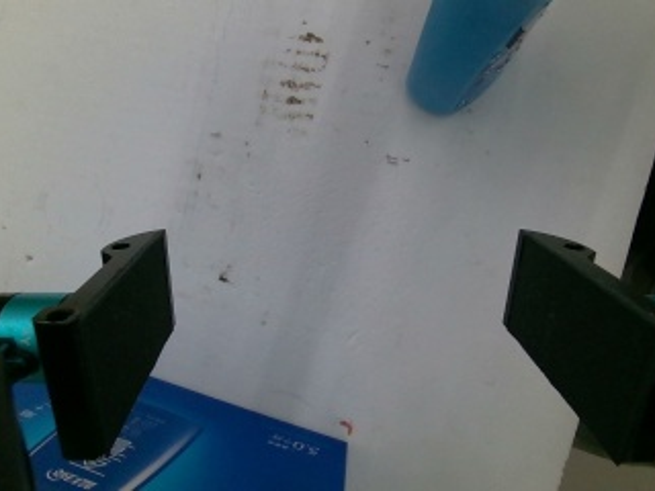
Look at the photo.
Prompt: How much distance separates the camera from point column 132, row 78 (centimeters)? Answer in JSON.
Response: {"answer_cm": 32.2}

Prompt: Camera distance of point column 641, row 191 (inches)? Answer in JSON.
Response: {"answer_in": 11.8}

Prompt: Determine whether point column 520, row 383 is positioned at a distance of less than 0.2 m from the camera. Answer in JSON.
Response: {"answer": false}

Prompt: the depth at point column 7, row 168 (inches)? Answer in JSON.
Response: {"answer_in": 13.0}

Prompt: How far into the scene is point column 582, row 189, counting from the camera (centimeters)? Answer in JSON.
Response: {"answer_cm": 30.2}

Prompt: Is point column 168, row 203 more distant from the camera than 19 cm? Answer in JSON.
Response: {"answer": true}

